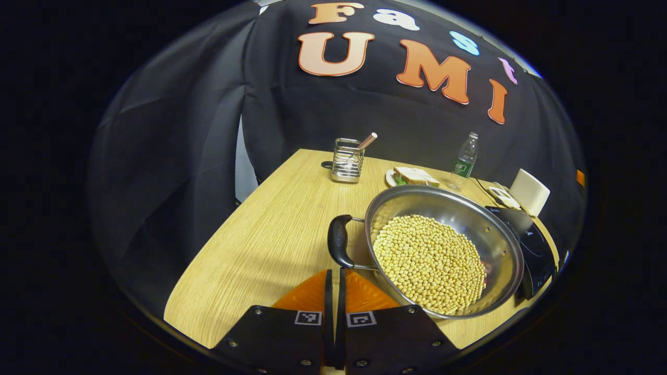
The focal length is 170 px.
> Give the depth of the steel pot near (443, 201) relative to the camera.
0.287 m.
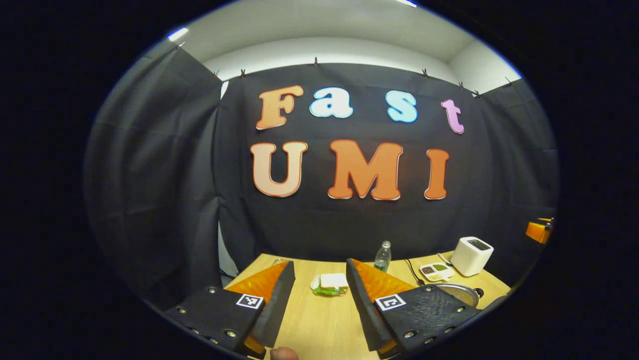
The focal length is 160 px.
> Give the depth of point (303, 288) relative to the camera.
0.492 m.
